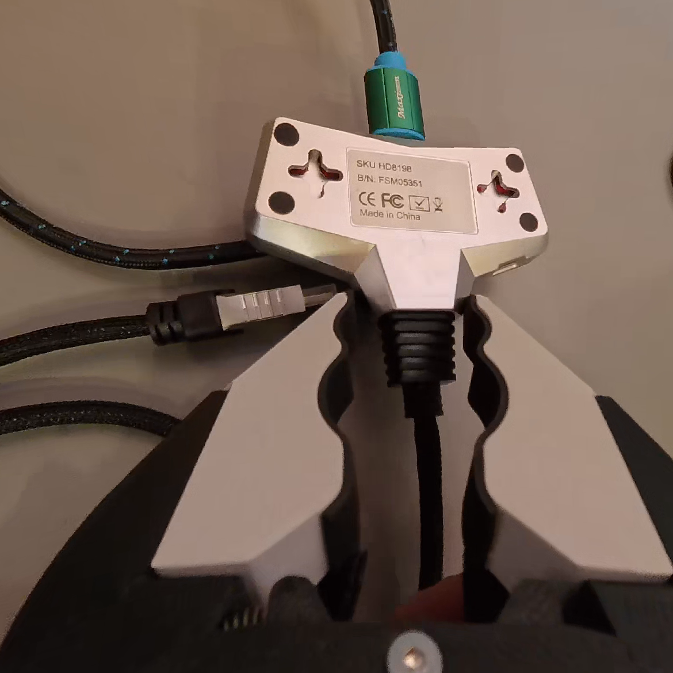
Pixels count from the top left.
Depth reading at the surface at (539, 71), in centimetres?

20.9 cm

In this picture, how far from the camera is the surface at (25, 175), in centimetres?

17.8 cm

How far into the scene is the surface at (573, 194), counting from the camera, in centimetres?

19.2 cm

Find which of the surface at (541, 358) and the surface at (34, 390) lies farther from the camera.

the surface at (34, 390)

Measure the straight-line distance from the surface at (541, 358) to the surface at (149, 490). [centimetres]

7.9 cm

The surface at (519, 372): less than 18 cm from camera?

yep

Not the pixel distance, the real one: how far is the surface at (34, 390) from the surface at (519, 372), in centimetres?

14.5 cm

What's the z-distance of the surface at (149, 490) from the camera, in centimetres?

7.8 cm

